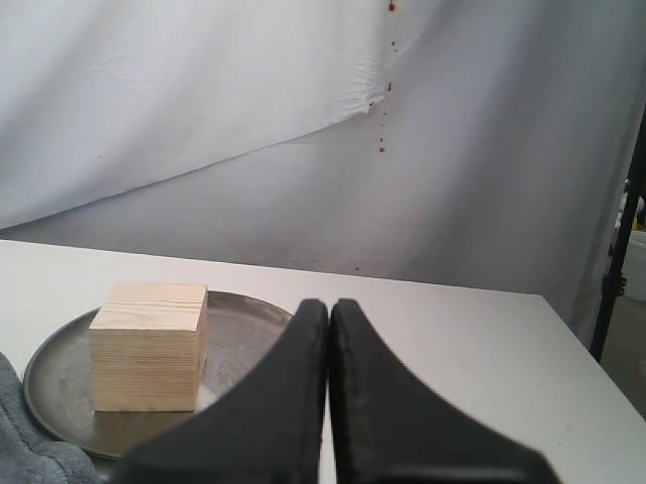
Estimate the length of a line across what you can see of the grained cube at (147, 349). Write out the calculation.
True size ~ 11.1 cm
Opposite edges: (147, 283), (147, 410)
Size in pixels = 410 - 283 = 127 px
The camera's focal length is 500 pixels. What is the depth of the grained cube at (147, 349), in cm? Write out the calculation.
Depth = focal length * true size / size in pixels = 500 * 11.1 / 127 = 43.7 cm
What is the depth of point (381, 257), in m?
1.030
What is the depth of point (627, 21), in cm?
88.9
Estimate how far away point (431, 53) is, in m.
0.902
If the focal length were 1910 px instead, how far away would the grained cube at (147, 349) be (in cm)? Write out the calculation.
Depth = focal length * true size / size in pixels = 1910 * 11.1 / 127 = 166.9 cm
